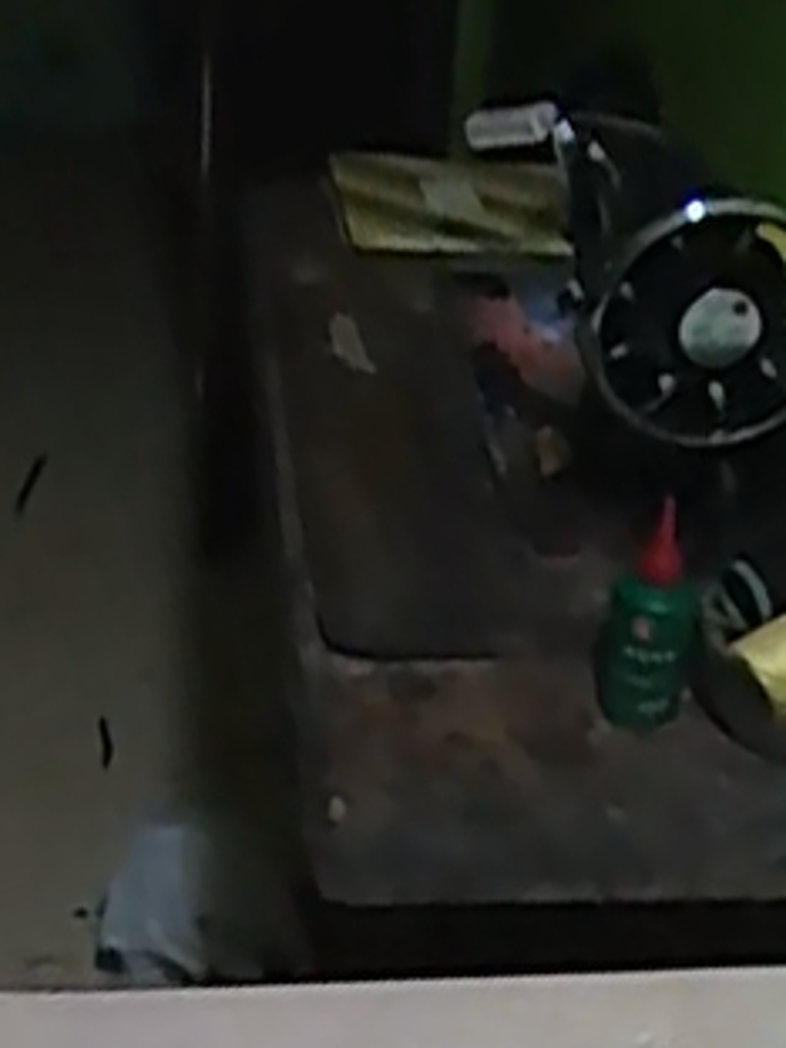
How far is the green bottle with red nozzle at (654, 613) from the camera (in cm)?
99.0
